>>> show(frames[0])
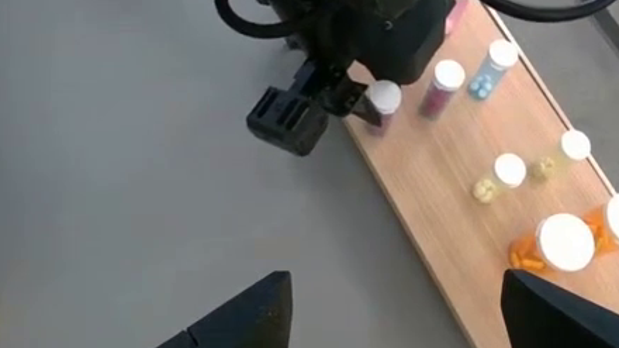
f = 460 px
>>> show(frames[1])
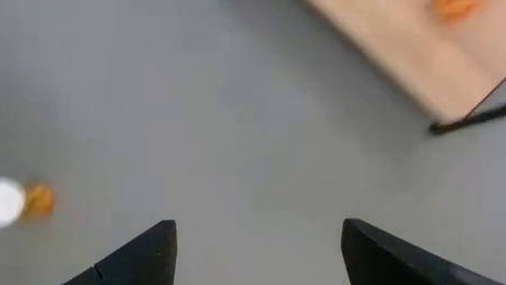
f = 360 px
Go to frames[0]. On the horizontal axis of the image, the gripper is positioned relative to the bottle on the left.
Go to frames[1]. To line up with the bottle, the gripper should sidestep right.
